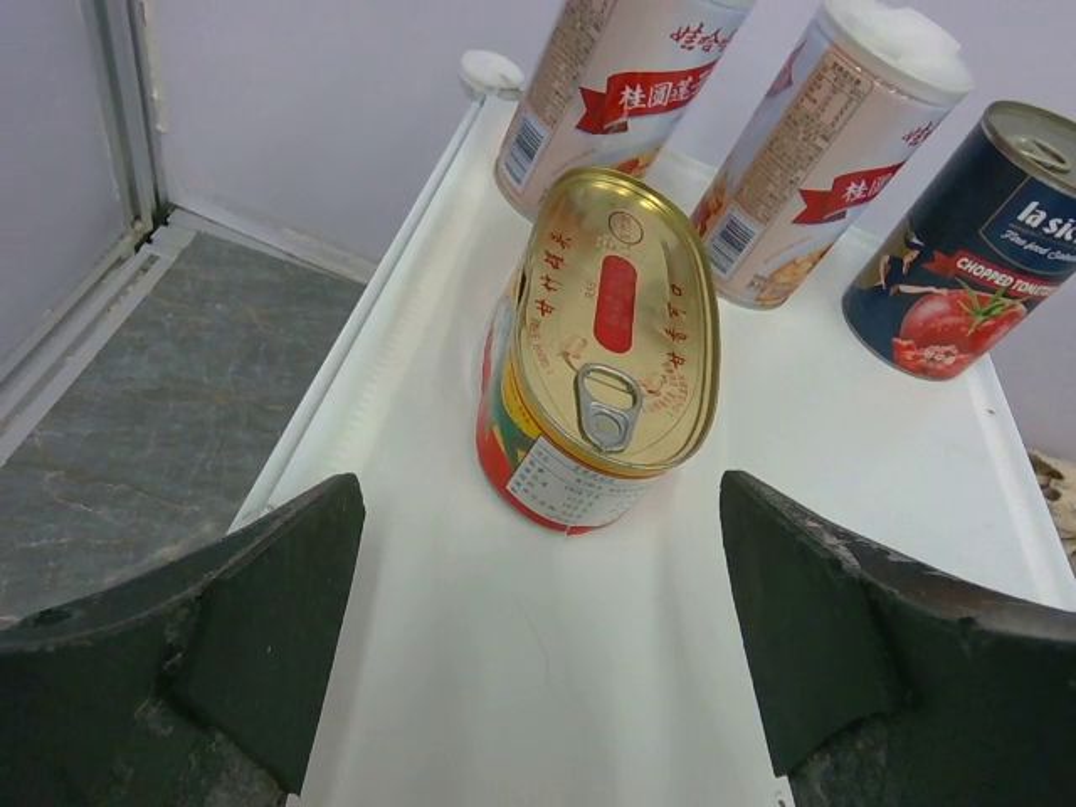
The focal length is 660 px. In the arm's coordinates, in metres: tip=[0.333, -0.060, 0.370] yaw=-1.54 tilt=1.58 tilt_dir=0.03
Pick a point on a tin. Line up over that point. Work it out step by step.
Tin: at (599, 365)
Going straight down, the gripper lands at: (476, 582)
Error right in the picture ≈ 0.025 m
Error up in the picture ≈ 0.057 m
Picture right, in the arm's axes = (cos(yaw), sin(yaw)) = (cos(-1.54), sin(-1.54)) = (0.031, -1.000)
Picture up, in the arm's axes = (-sin(yaw), cos(yaw)) = (1.000, 0.031)
Move = error right × picture right + error up × picture up = 0.025 × (0.031, -1.000) + 0.057 × (1.000, 0.031) = (0.058, -0.023) m
Target = tip + move = (0.333, -0.060) + (0.058, -0.023) = (0.391, -0.083) m
Distance to move = √(0.058² + (-0.023)²) = 0.062 m
Already lined up (within 0.02 m)? 0.062 ≥ 0.02, so no
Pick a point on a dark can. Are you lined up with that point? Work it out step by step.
Dark can: at (981, 251)
Going straight down, the gripper lands at: (476, 582)
Error right in the picture ≈ 0.190 m
Error up in the picture ≈ 0.143 m
Picture right, in the arm's axes = (cos(yaw), sin(yaw)) = (cos(-1.54), sin(-1.54)) = (0.031, -1.000)
Picture up, in the arm's axes = (-sin(yaw), cos(yaw)) = (1.000, 0.031)
Move = error right × picture right + error up × picture up = 0.190 × (0.031, -1.000) + 0.143 × (1.000, 0.031) = (0.149, -0.186) m
Target = tip + move = (0.333, -0.060) + (0.149, -0.186) = (0.482, -0.246) m
Distance to move = √(0.149² + (-0.186)²) = 0.238 m
Lined up (within 0.02 m)? 0.238 ≥ 0.02, so no
